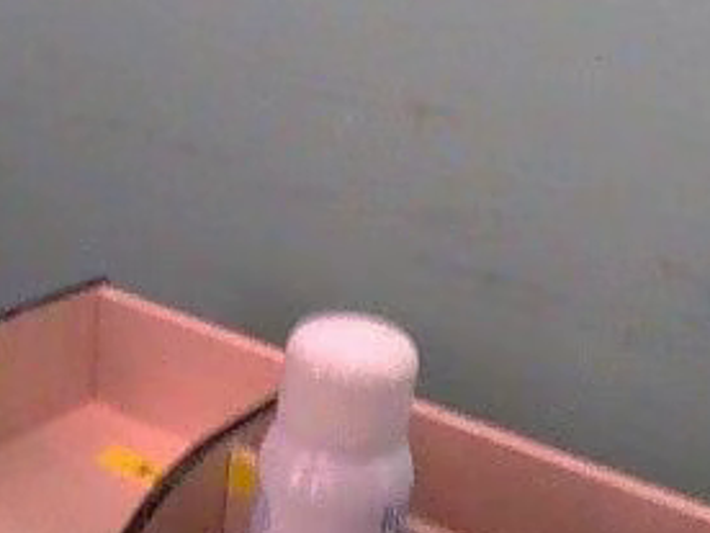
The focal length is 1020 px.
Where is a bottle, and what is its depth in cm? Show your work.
Location: (333, 467)
Edges: (261, 484), (408, 511)
Apparent span = sqrt((408 - 261)**2 + (511 - 484)**2) = 149 px
Physical span ~ 4.1 cm
Distance = focal length * physical span / apparent span = 1020 * 4.1 / 149 = 28.1 cm
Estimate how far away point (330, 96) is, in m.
0.43
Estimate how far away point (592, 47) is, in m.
0.35
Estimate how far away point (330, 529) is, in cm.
27.2
